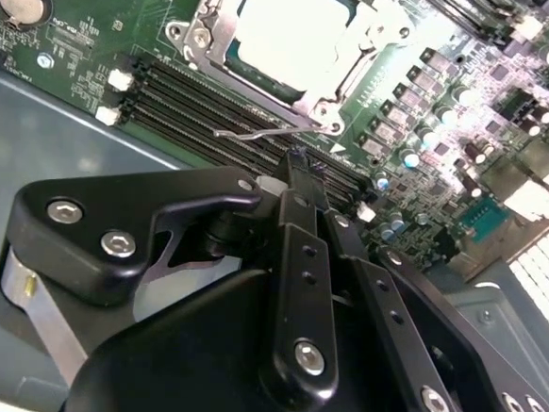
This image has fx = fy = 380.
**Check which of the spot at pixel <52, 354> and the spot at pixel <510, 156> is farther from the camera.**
spot at pixel <510, 156>

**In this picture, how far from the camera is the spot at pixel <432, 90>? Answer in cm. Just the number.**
19.0

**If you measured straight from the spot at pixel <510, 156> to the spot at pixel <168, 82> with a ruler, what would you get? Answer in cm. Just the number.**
19.1

